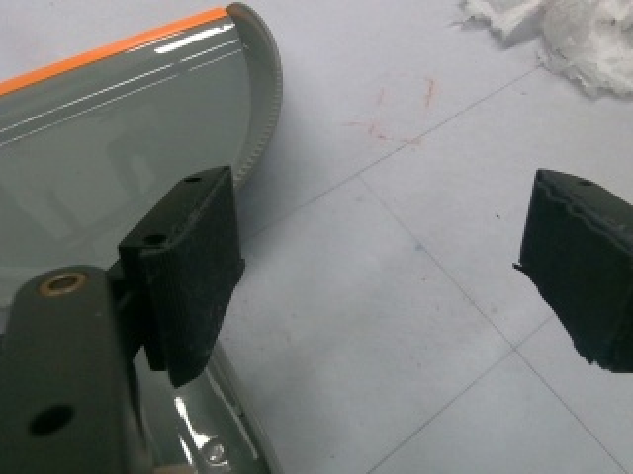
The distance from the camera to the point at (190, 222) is 8.5 cm.
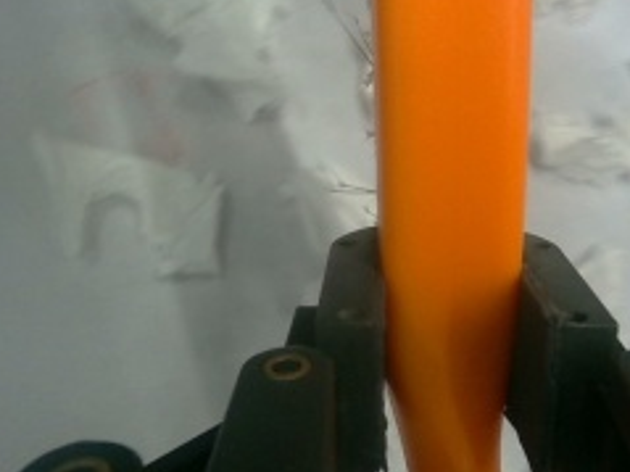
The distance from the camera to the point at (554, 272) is 8.5 cm.
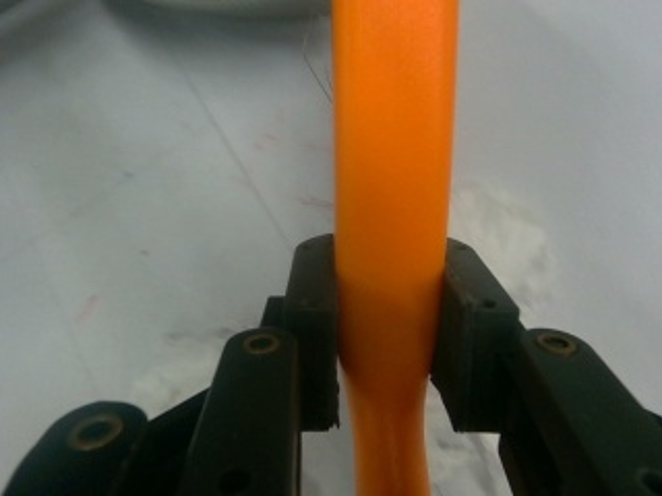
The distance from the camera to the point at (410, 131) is 7.9 cm.
